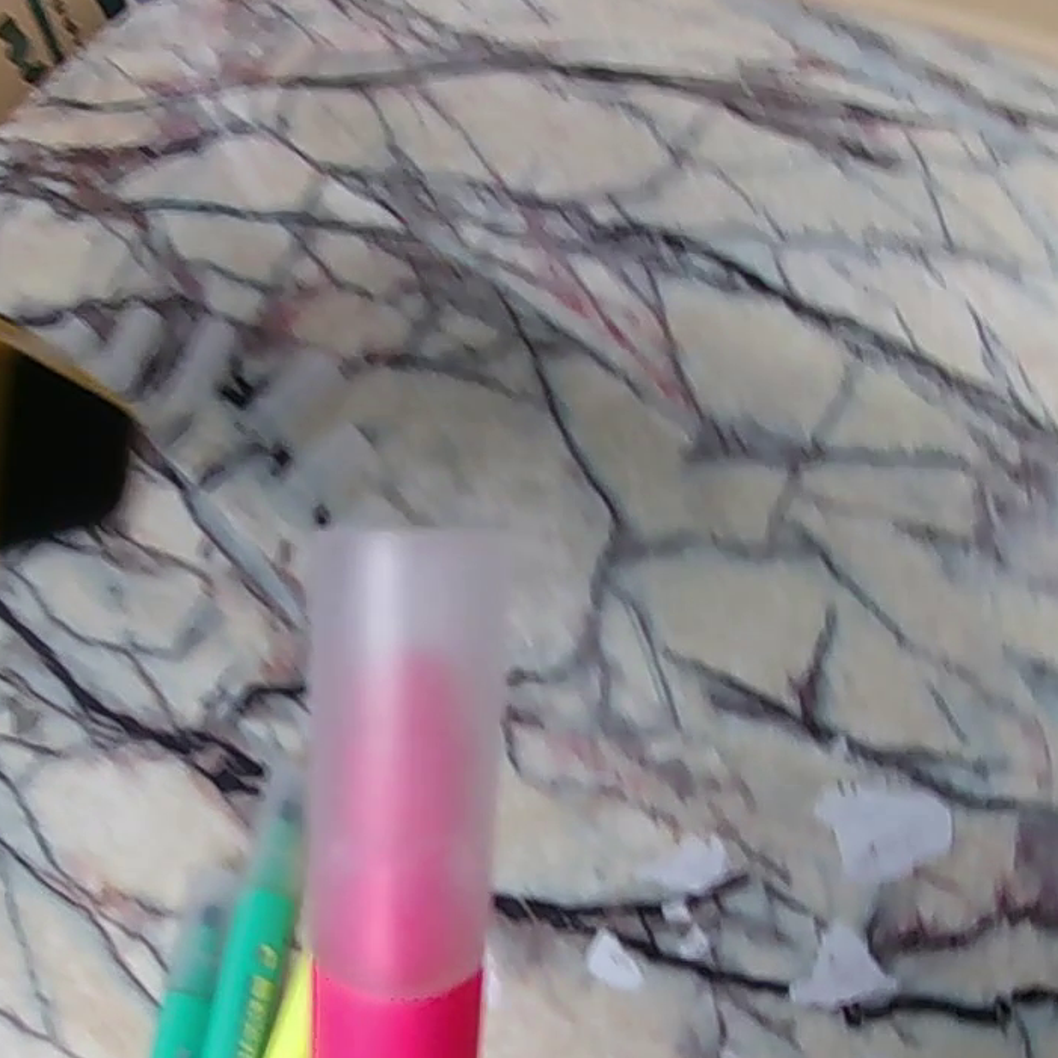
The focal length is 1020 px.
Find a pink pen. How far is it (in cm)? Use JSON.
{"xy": [403, 607], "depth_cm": 7.0}
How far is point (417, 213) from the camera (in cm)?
36.7
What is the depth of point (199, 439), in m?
0.347
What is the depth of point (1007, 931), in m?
0.203
